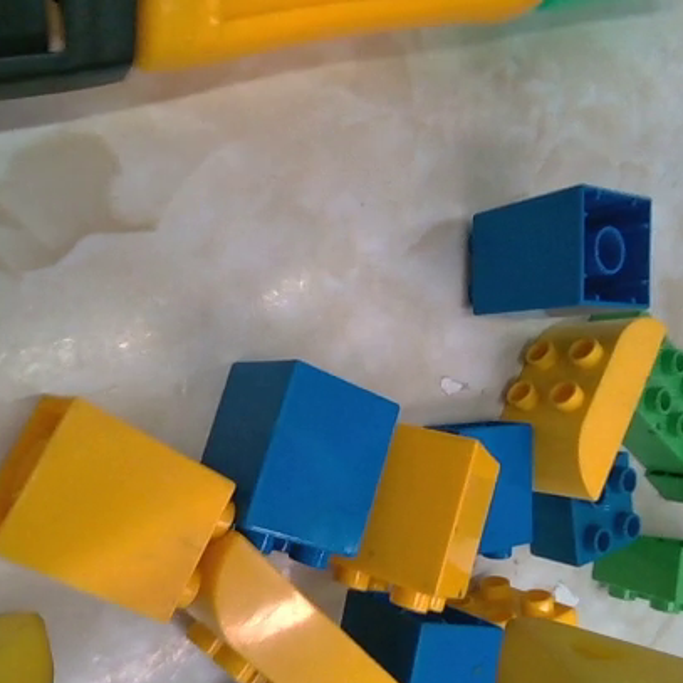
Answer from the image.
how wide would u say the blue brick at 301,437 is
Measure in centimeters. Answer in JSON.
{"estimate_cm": 4.2}
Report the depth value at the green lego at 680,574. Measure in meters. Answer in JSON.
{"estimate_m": 0.222}
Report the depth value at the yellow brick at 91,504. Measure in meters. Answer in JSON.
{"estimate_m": 0.124}
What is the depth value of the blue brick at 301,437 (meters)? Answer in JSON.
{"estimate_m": 0.146}
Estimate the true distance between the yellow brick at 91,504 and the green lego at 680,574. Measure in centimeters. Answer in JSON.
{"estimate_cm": 20.3}
